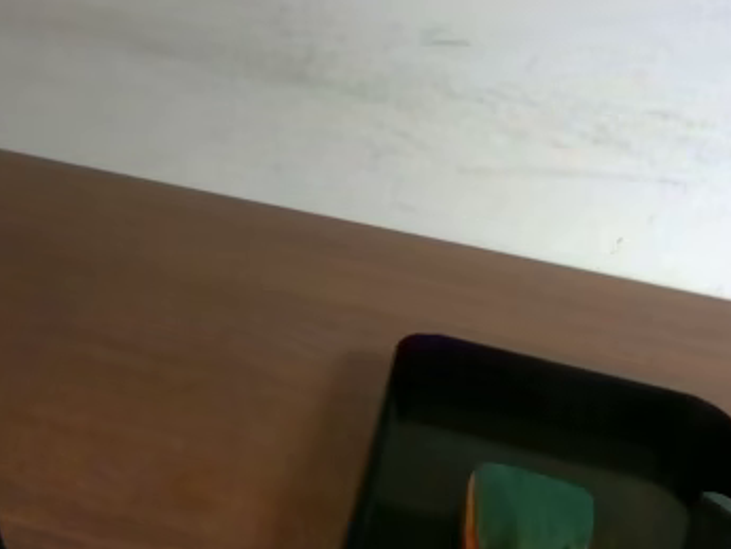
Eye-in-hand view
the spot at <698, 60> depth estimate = 0.536m
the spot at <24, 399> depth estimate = 0.357m
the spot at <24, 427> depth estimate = 0.339m
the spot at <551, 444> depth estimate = 0.394m
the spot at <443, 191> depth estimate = 0.611m
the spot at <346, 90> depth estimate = 0.585m
